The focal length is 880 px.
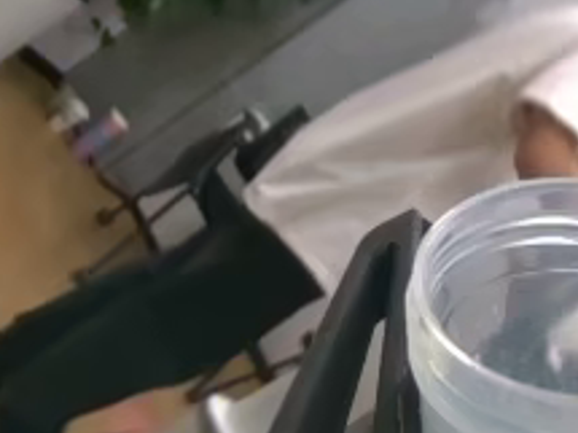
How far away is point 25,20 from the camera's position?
3.059 meters

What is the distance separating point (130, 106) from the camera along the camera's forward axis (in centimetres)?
354.2

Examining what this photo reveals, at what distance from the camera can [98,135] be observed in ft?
11.157

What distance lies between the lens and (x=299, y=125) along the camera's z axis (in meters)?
3.083

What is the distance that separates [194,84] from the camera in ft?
11.343

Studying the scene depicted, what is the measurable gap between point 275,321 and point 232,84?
1.943 m

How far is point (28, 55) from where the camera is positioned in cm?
363.2

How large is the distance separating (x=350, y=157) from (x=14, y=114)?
6.611ft

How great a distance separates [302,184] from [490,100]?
1.117 ft

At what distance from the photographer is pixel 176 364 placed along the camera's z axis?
1.589 meters

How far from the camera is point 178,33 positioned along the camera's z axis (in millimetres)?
3562

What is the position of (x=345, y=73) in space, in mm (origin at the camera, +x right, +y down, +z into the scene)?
(239, -563, 3562)

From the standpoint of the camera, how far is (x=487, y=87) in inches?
53.62

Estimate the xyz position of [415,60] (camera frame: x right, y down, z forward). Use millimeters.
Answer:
(532, -643, 3649)

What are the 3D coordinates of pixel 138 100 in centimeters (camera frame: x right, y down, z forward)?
(-54.3, -42.9, 353.9)
